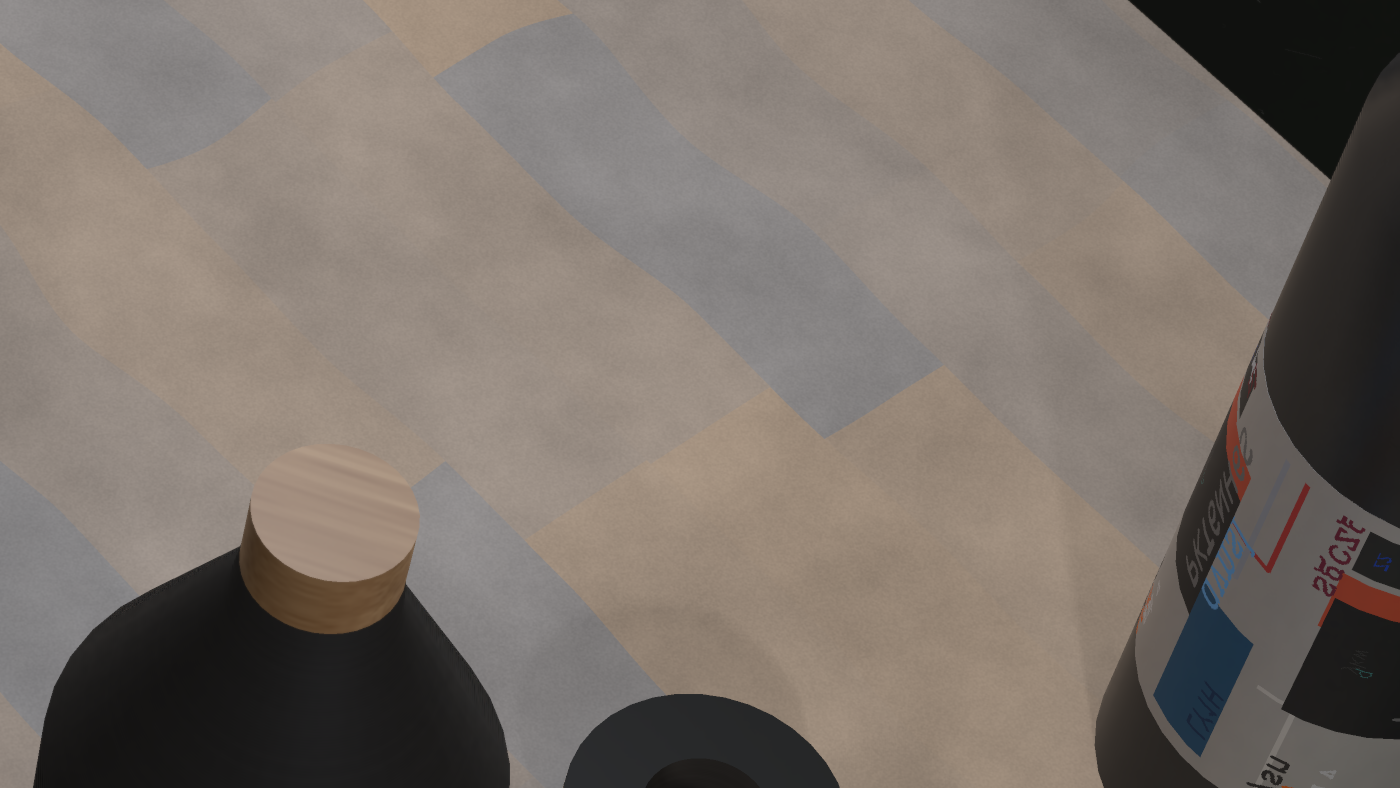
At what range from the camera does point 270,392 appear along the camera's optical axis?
1351 millimetres

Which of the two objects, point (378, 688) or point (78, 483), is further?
point (78, 483)

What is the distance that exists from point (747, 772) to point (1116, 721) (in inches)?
3.78

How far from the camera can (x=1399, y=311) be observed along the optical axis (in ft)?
3.771

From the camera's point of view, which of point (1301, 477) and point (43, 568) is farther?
point (43, 568)

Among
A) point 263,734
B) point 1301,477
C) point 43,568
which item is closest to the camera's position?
point 263,734

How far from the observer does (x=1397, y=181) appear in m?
1.140

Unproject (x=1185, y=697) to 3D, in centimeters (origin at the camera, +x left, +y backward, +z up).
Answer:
(-11.5, -127.4, -7.2)

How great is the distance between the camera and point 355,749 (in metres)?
0.963

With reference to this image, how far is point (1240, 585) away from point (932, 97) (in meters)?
0.258

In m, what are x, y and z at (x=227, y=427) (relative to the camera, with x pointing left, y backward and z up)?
(0.118, -1.341, -0.008)

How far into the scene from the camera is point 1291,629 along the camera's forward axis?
1231mm

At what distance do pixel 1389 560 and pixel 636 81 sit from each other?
31.7 cm

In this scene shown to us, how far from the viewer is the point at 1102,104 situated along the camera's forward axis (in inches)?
57.68

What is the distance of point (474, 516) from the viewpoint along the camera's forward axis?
133.9 centimetres

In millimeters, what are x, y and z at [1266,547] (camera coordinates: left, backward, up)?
(-129, -1223, -35)

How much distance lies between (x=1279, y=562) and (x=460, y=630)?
0.214 meters

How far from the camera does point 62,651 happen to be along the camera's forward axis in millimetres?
1291

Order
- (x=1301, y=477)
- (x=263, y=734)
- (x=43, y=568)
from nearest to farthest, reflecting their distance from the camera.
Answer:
(x=263, y=734) → (x=1301, y=477) → (x=43, y=568)

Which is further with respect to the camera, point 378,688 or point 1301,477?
point 1301,477

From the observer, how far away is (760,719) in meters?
1.294

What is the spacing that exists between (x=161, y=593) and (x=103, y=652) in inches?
0.61

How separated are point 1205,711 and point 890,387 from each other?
0.159 metres
